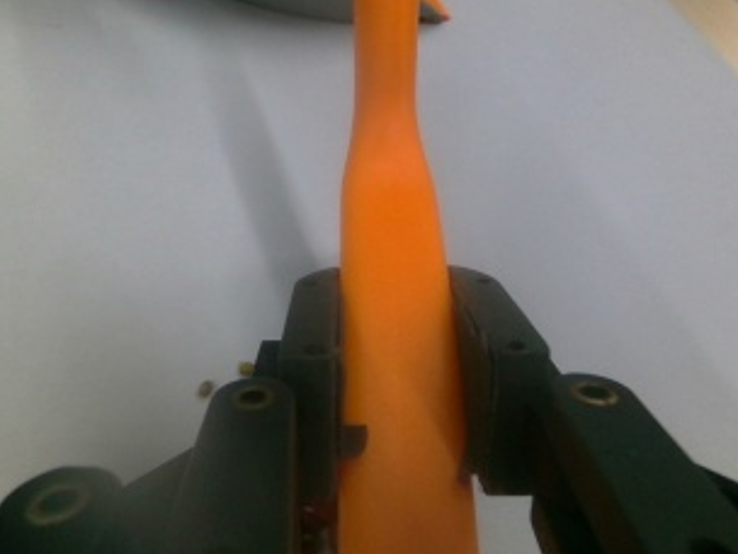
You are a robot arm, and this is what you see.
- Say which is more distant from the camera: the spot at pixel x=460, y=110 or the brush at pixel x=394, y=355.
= spot at pixel x=460, y=110
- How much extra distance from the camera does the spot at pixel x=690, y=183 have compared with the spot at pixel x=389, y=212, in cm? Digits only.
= 14.4
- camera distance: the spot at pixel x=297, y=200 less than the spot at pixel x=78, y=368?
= No.
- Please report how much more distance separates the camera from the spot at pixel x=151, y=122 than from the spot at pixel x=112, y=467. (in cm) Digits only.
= 6.3
